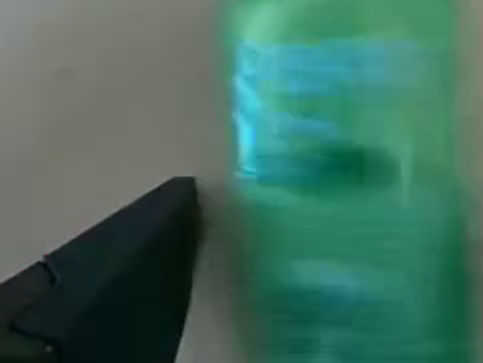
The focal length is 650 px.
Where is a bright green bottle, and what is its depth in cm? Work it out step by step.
Position in the image: (339, 25)
Edges: (235, 150), (458, 141)
Size in the image = sqrt((458 - 235)^2 + (150 - 141)^2) = 223 px
Real size: about 3.9 cm
Depth = focal length * real size / size in the image = 650 * 3.9 / 223 = 11.4 cm
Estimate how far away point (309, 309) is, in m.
0.108
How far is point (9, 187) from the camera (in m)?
0.121
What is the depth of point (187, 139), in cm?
12.8
